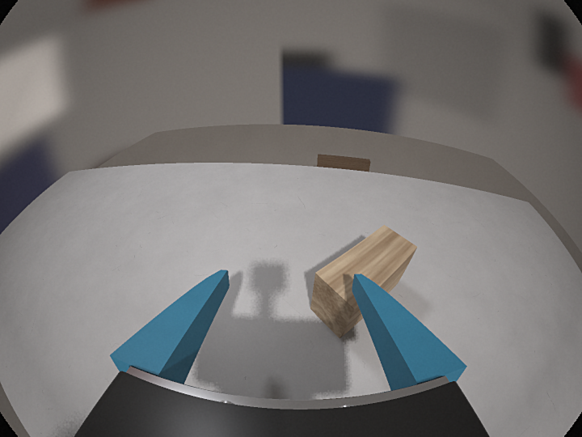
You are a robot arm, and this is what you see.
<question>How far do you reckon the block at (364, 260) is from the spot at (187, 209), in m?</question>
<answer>0.301 m</answer>
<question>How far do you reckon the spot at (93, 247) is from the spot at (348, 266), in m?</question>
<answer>0.402 m</answer>
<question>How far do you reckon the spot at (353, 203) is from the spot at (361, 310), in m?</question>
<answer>0.263 m</answer>
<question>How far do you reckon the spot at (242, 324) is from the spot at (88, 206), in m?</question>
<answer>0.495 m</answer>
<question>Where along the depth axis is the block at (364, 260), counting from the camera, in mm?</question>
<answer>180 mm</answer>
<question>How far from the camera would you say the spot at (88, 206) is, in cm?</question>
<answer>36.6 cm</answer>
